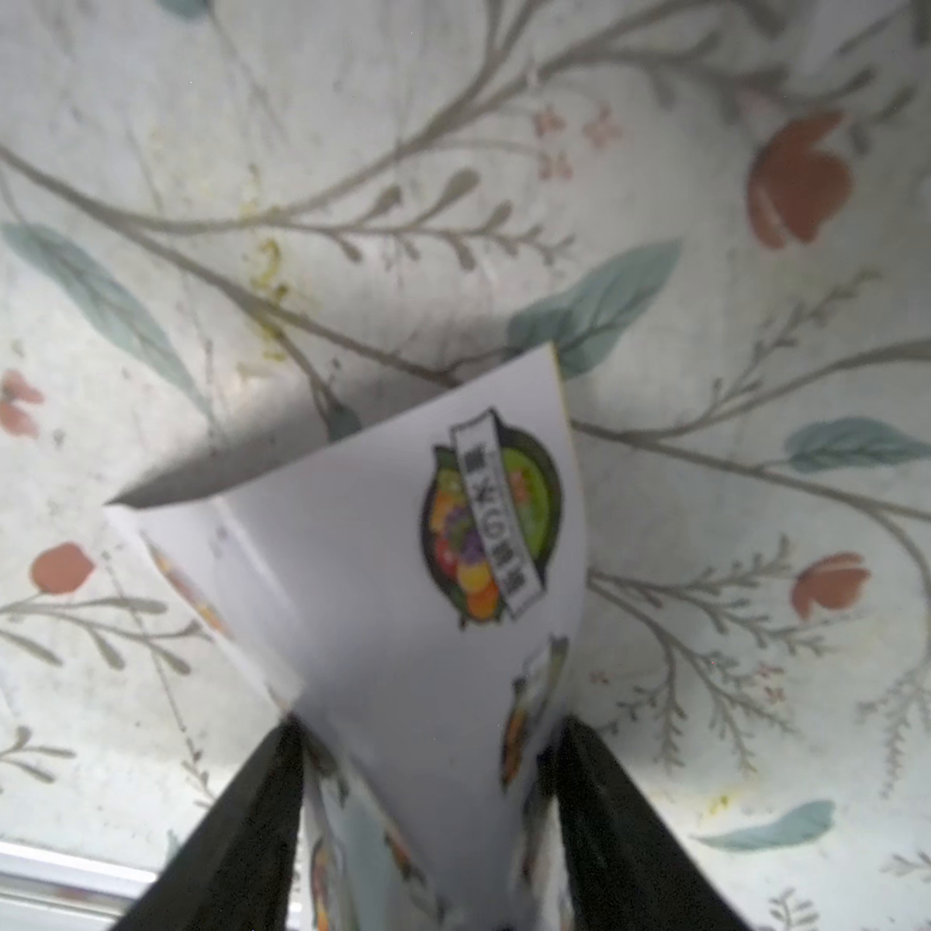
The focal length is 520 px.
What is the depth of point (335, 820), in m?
0.080
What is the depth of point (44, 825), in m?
0.104
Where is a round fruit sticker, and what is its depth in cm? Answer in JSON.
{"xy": [489, 528], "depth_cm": 6.6}
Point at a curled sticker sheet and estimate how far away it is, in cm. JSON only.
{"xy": [448, 506], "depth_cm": 6.4}
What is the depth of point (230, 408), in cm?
6.9
